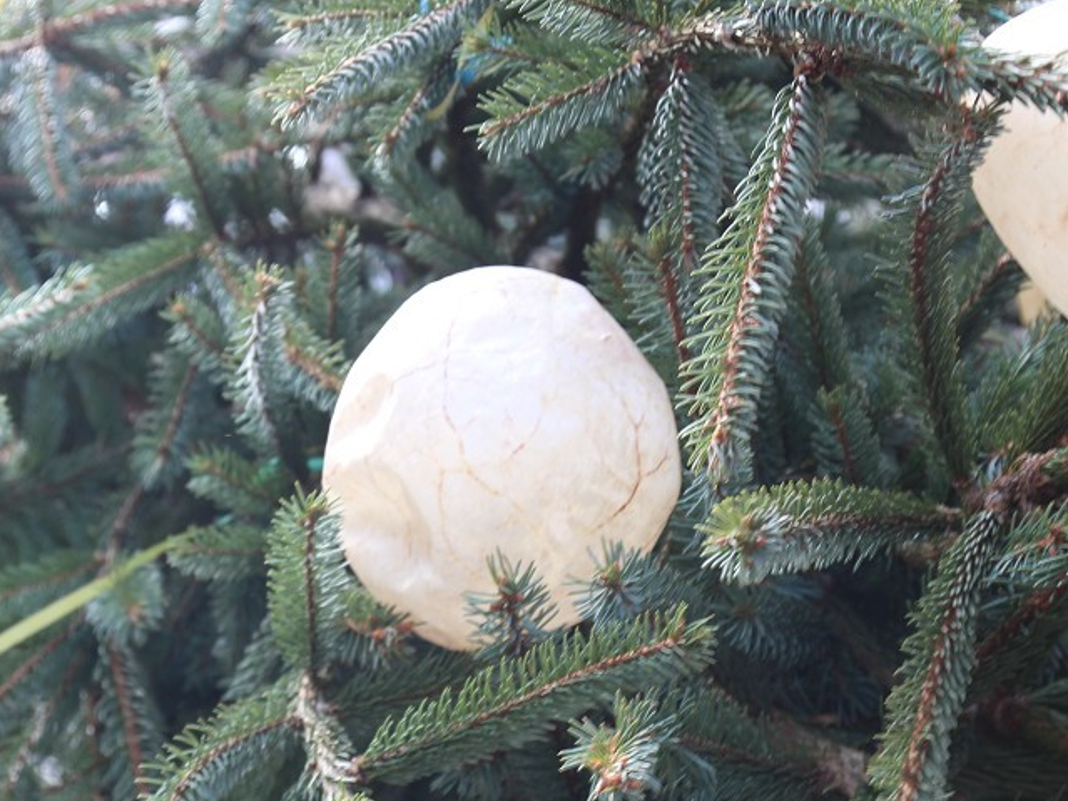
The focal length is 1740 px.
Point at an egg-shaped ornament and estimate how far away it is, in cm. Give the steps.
Pixel: (497, 447)
Edges: (360, 577), (619, 328)
Apparent size = √((619 − 360)² + (577 − 328)²) = 359 px
Real size ≈ 9.0 cm
Distance = focal length × real size ÷ apparent size = 1740 × 9.0 ÷ 359 = 43.6 cm
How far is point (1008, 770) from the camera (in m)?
0.446
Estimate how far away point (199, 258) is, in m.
0.584
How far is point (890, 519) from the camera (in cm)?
41.2
